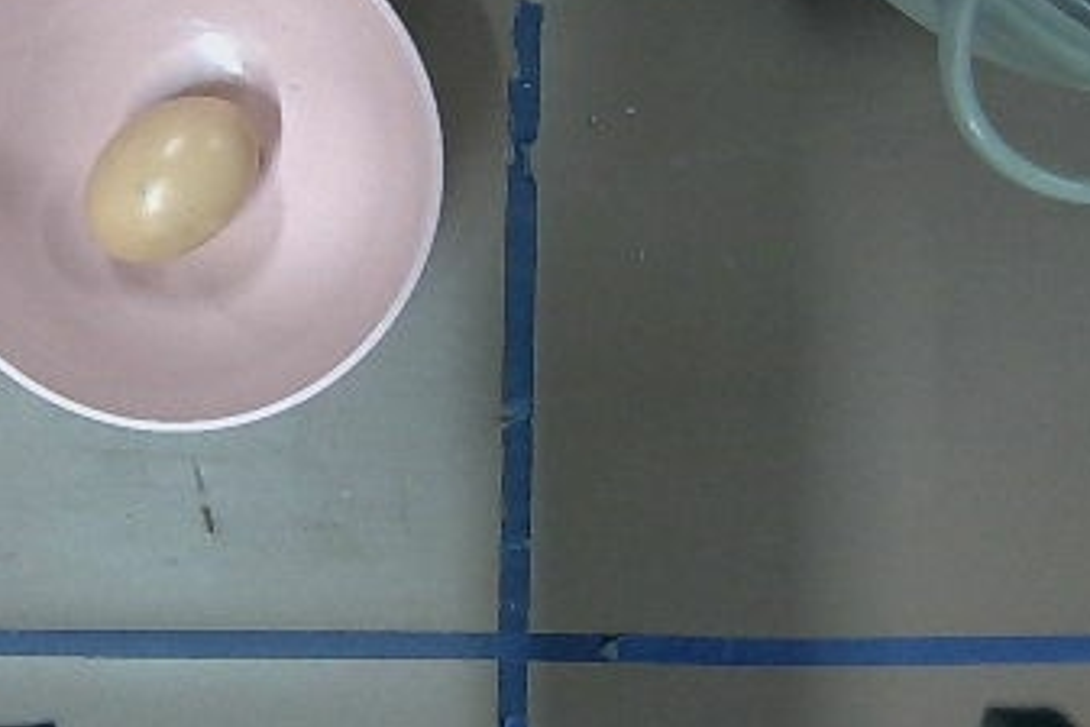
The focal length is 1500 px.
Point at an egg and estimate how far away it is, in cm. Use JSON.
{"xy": [179, 166], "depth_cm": 42.1}
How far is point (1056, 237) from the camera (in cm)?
45.5
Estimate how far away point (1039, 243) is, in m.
0.455
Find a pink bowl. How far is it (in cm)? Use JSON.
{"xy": [121, 4], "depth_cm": 42.6}
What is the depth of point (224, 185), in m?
0.423
